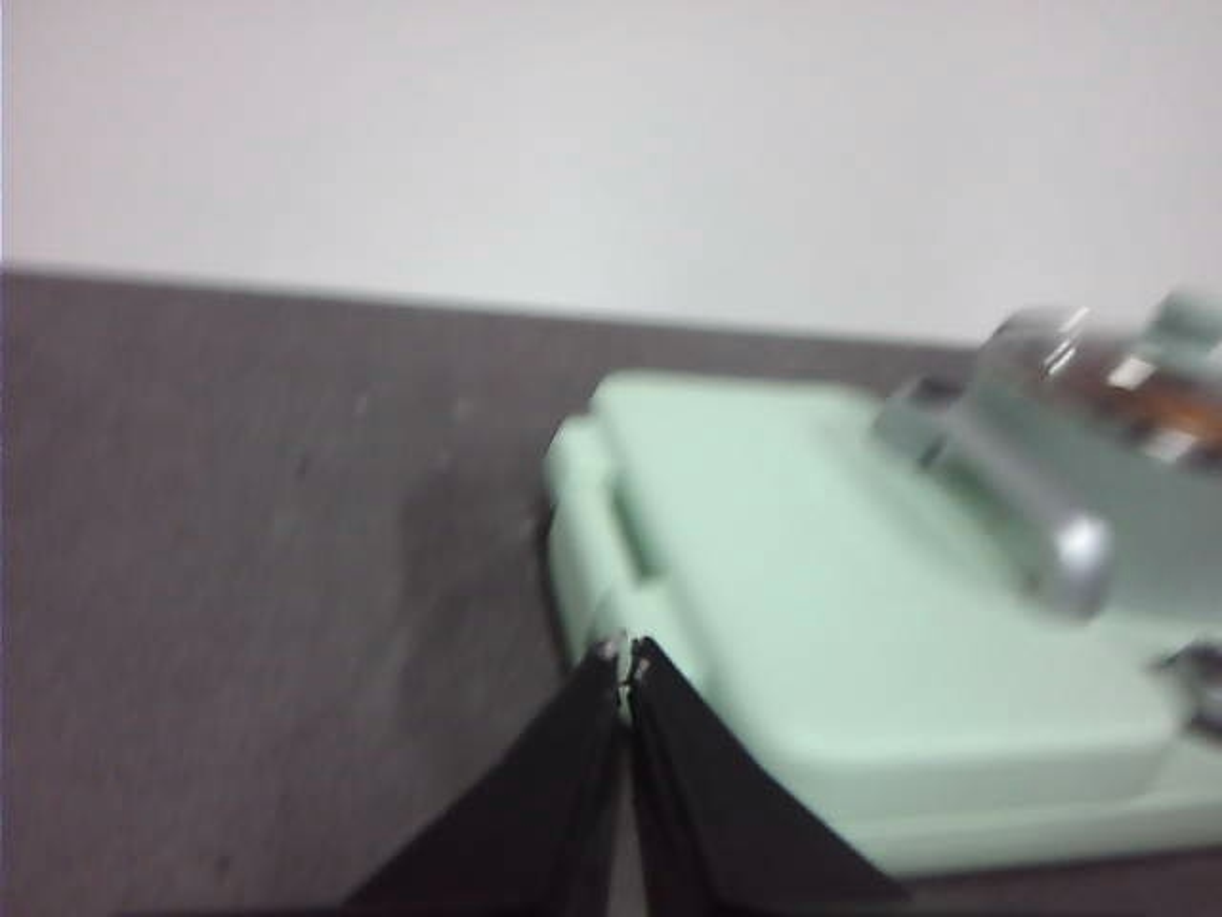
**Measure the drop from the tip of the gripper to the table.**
18.3 centimetres

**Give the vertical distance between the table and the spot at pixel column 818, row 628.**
8.8 centimetres

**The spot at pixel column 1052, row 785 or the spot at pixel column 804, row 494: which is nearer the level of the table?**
the spot at pixel column 1052, row 785

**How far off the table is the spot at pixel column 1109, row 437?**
13.2 centimetres

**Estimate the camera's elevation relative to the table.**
26.8 centimetres

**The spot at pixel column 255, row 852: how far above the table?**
0.0 centimetres

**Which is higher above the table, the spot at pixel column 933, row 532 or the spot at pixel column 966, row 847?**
the spot at pixel column 933, row 532

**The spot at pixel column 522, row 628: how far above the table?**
0.0 centimetres

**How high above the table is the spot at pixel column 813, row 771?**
7.9 centimetres

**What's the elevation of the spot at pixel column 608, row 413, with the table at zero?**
8.4 centimetres

